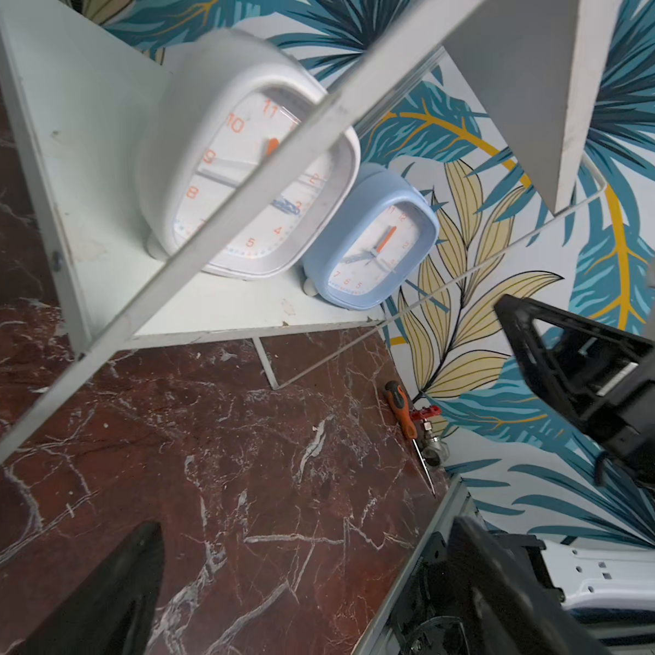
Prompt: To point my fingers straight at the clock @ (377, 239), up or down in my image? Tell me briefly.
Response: Up from the camera's view.

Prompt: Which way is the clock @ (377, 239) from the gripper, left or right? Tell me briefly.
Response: Right, as far as I can tell.

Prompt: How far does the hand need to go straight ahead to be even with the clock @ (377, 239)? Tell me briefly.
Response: Around 19.1 centimetres forward.

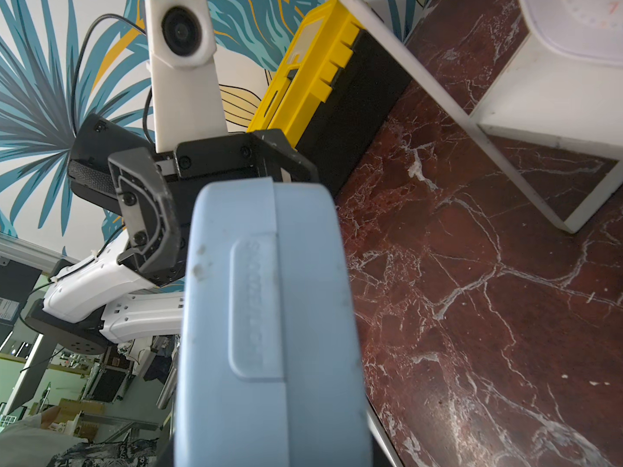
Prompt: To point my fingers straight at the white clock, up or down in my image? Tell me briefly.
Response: Up from the camera's view.

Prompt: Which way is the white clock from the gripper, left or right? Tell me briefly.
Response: Right, as far as I can tell.

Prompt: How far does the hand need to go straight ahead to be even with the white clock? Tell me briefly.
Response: Around 8.9 centimetres forward.

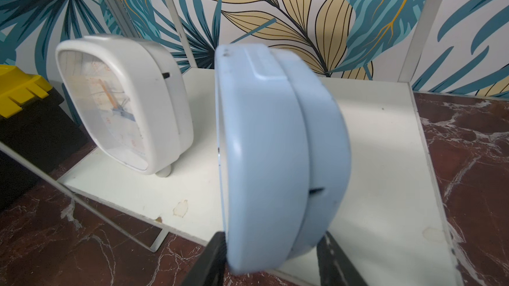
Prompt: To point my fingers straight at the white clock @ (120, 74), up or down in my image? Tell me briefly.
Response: Up from the camera's view.

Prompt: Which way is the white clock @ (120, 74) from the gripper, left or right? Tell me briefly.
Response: Left, as far as I can tell.

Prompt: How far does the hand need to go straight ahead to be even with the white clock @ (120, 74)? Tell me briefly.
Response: Around 4.8 centimetres forward.

